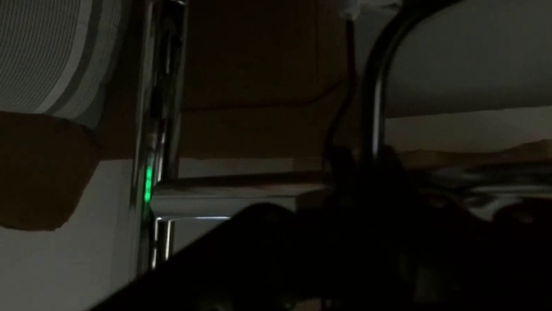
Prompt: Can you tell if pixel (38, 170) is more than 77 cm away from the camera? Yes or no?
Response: yes

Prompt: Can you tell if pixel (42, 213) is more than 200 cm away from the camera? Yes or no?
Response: no

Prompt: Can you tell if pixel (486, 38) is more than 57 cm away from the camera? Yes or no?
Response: yes

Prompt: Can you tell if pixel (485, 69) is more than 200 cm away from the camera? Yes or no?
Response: no

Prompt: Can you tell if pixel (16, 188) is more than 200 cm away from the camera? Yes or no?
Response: no

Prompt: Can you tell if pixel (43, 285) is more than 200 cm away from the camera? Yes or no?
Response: no

